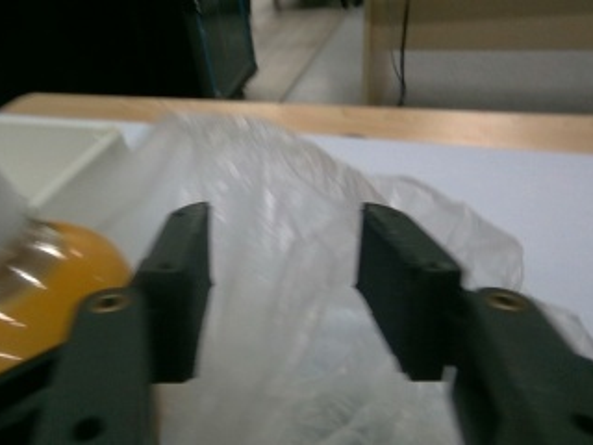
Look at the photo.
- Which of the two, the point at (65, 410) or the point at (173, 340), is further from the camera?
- the point at (173, 340)
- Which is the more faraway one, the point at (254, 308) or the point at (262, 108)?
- the point at (262, 108)
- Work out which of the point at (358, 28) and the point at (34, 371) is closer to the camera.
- the point at (34, 371)
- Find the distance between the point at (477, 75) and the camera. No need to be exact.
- roughly 1956 mm
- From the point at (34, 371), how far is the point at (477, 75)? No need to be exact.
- roughly 2211 mm
